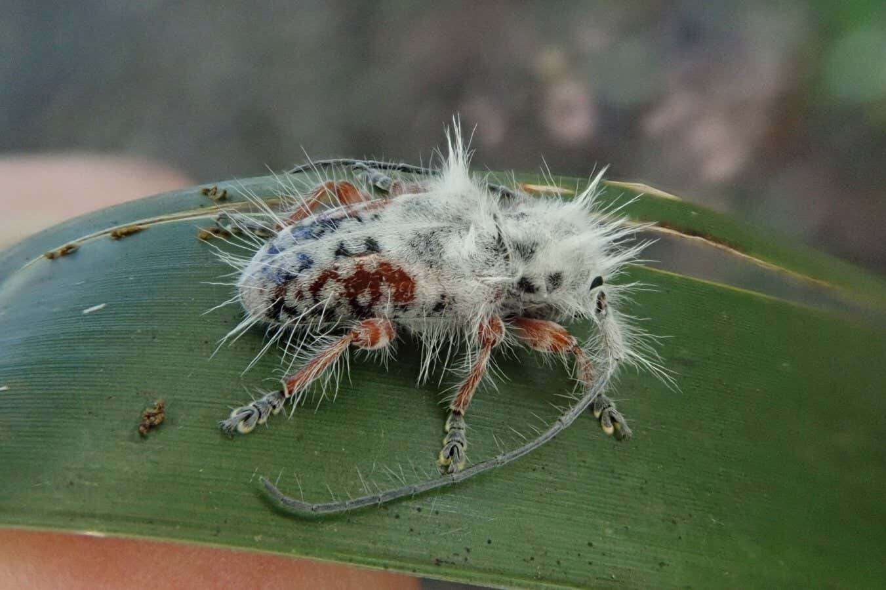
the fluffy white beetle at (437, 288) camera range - 4cm
